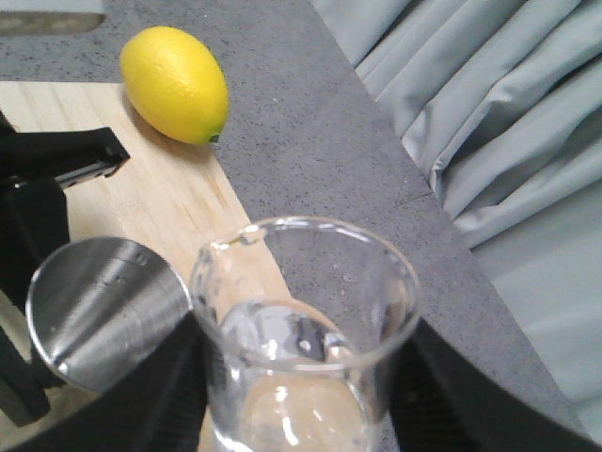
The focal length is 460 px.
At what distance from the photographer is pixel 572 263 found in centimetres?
54.2

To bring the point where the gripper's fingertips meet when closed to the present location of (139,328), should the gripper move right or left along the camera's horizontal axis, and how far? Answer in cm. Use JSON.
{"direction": "left", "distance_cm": 5.3}

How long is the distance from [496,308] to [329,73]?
0.353 m

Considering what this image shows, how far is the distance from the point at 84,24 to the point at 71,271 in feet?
0.265

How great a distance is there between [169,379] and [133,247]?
0.075 m

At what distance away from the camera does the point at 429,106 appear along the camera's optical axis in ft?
1.948

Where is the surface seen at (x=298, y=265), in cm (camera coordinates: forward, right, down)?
(12.1, -0.2, 1.3)

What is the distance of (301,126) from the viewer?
494 mm

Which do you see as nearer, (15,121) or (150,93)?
(15,121)

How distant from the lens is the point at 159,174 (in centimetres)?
32.2

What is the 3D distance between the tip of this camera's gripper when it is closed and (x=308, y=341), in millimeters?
11

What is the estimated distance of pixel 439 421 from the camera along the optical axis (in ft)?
0.262

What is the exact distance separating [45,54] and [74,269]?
268 millimetres

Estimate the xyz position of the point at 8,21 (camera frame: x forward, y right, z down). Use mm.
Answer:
(141, -90, -59)

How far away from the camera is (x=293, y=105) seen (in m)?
0.503

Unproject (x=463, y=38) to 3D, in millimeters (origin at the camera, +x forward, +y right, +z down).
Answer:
(539, 184, -206)

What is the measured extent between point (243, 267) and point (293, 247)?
14 millimetres

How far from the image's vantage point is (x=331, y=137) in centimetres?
51.9

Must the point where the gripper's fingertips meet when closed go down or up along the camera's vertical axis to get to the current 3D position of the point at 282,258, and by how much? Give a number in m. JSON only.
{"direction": "up", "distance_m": 0.021}

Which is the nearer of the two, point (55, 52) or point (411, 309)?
point (411, 309)

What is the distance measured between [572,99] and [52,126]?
469mm

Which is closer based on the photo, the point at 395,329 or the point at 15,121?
the point at 395,329

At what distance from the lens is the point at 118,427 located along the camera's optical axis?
0.219 ft

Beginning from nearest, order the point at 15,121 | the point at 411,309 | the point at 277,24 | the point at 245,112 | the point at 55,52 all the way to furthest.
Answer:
the point at 411,309, the point at 15,121, the point at 55,52, the point at 245,112, the point at 277,24

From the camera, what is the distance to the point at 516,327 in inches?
22.08

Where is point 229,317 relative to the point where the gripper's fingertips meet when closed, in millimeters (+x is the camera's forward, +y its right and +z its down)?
(-2, -19, -6)

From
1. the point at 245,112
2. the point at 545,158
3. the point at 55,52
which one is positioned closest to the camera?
the point at 55,52
